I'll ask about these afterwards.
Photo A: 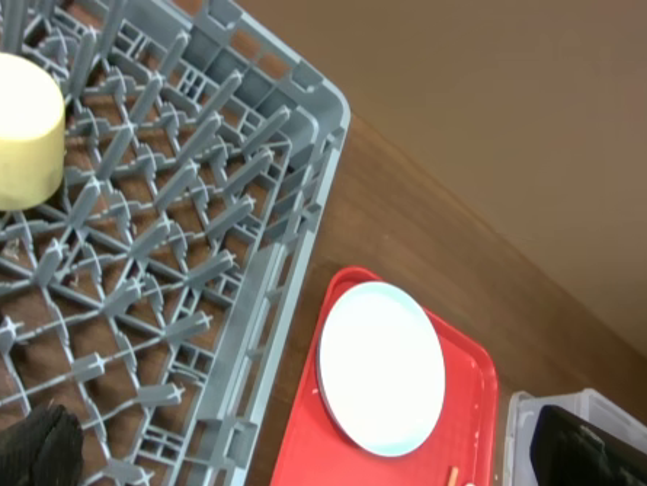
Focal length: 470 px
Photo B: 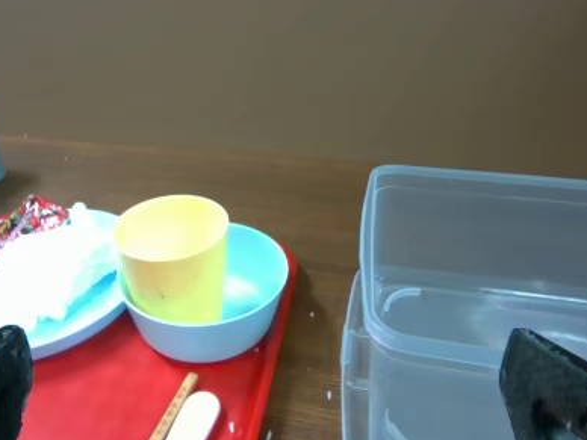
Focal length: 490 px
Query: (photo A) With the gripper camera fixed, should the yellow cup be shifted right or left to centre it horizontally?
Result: Right
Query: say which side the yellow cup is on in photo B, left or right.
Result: Left
